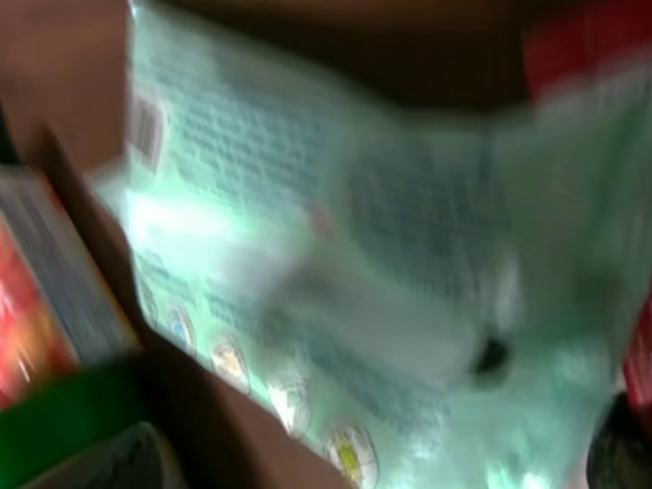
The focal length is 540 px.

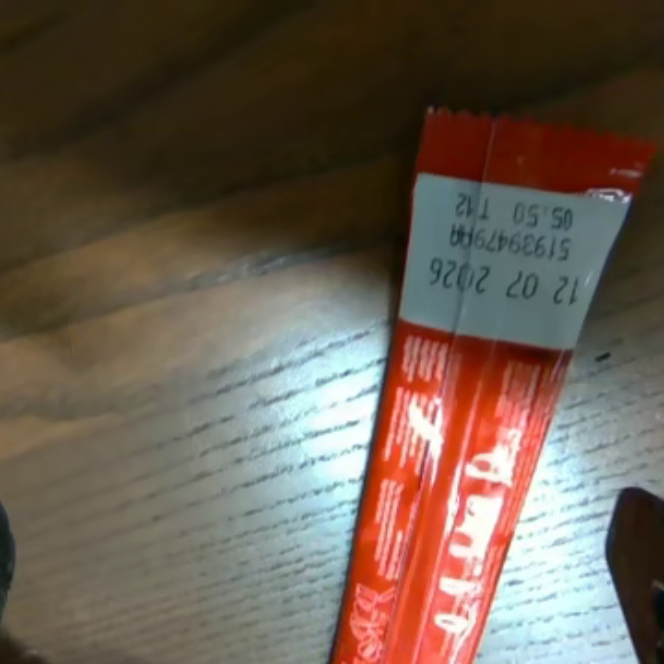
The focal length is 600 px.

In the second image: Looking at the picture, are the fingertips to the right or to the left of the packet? left
